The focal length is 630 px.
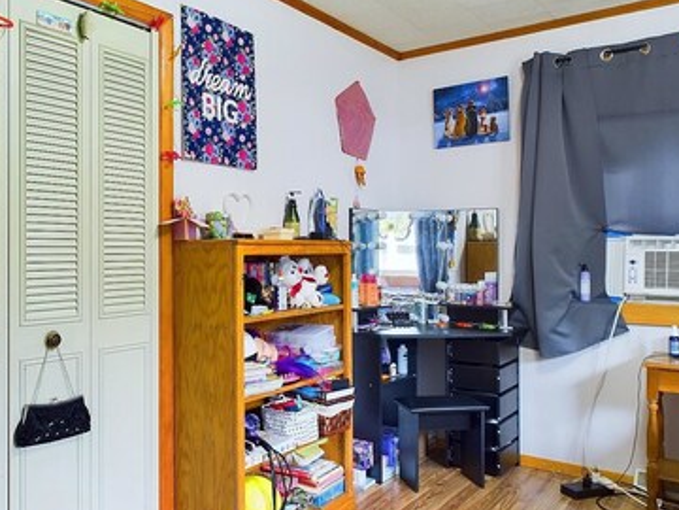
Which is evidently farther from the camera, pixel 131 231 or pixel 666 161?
pixel 666 161

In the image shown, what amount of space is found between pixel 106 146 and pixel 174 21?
2.08 feet

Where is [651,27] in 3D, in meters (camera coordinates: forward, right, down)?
(3.43, 1.53, -1.13)

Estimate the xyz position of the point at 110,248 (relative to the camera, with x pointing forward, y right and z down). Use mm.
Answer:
(2149, -815, -24)

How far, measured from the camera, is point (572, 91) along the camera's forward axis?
3.55 meters

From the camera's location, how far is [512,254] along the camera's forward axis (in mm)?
3746

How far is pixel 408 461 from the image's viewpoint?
129 inches

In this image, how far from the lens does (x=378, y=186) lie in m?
3.87

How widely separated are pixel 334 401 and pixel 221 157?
1.15 meters

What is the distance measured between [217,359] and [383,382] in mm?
1298

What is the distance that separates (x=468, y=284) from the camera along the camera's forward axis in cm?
379

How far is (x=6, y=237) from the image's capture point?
1810mm

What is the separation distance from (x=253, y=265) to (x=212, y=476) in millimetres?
858

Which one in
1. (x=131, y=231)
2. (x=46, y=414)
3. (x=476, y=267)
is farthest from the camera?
(x=476, y=267)

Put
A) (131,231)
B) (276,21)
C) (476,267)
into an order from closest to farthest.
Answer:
(131,231), (276,21), (476,267)

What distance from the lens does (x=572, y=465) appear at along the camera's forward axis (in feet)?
11.8

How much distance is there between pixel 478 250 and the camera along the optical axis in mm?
3804

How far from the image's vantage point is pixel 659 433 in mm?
3037

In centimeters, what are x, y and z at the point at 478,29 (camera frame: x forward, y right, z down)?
(371, 75, -126)

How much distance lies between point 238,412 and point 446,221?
205cm

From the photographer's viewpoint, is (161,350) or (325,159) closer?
(161,350)

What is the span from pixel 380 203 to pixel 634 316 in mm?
1455
